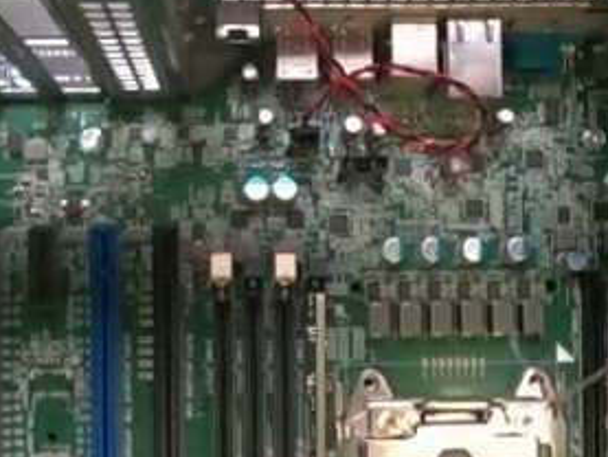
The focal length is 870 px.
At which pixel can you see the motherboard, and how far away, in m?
[62, 398], 0.283 m

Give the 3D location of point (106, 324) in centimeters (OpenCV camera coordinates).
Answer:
(-6.5, 3.2, 28.0)

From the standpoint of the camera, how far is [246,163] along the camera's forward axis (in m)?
0.295

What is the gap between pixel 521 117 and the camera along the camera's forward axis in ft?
0.994

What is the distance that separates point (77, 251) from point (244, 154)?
0.065m

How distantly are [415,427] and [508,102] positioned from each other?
0.115 m

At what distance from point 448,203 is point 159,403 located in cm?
11.9

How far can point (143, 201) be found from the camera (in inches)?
11.45

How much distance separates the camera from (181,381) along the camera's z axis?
28.2cm

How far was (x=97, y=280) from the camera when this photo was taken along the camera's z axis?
282mm

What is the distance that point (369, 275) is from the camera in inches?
11.59

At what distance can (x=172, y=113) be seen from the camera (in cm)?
29.5

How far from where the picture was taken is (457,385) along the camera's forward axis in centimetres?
29.3

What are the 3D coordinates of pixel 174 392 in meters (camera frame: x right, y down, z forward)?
(-0.043, 0.054, 0.279)

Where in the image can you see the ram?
(319, 422)

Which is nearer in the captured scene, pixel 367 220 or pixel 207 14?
pixel 207 14

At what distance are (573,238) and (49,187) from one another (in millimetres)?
178
